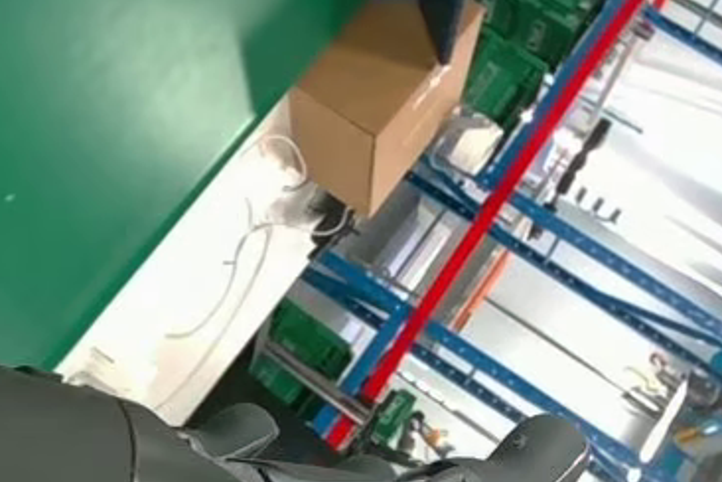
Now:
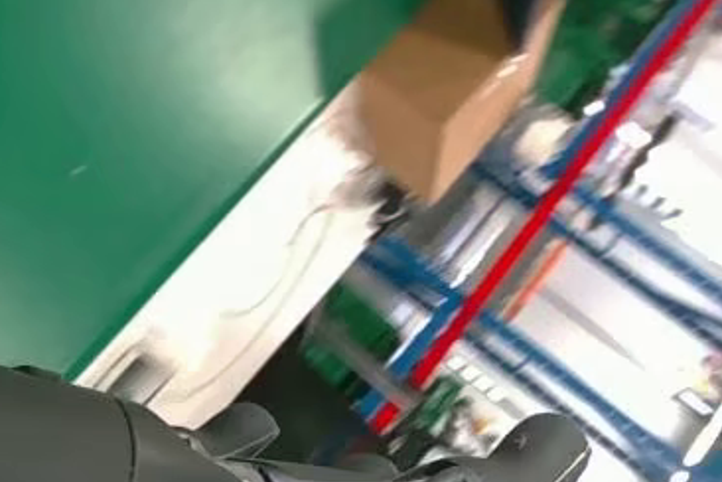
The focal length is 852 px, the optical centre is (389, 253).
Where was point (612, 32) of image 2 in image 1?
[540, 42]
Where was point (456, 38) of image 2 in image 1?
[383, 52]
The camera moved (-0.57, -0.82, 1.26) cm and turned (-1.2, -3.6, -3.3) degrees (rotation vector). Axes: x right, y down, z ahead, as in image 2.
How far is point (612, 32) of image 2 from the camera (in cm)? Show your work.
Same point in image 1: (540, 42)
Lens distortion: small
Corrected for the turn = (540, 42) rotated by (1.2, 3.6, 3.3) degrees = (610, 31)
Shift in x = 610 - 612 = -2 px, too small to triangulate
Depth by eye ≈ 271.5 cm
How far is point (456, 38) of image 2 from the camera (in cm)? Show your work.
Same point in image 1: (383, 52)
Lens distortion: small
Corrected for the turn = (383, 52) rotated by (1.2, 3.6, 3.3) degrees = (449, 34)
Shift in x = 449 - 456 = -7 px, too small to triangulate
Depth by eye ≈ 91.1 cm
